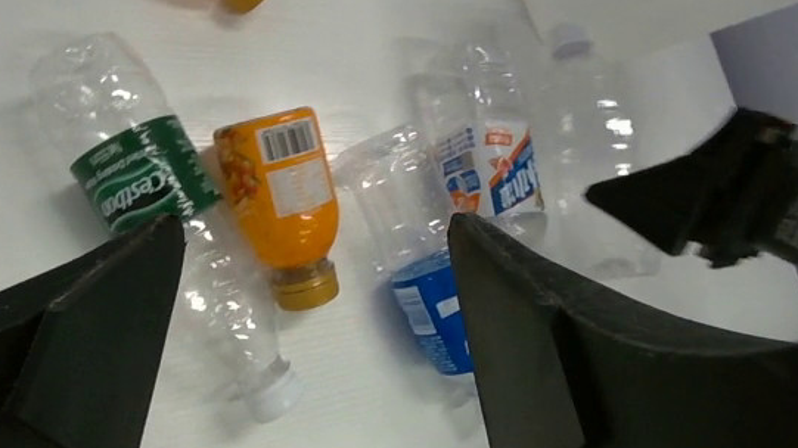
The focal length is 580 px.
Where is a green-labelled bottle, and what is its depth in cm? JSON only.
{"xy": [132, 174], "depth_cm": 28.2}
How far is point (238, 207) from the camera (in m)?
0.327
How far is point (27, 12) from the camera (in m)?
0.343
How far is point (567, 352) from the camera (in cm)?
7.5
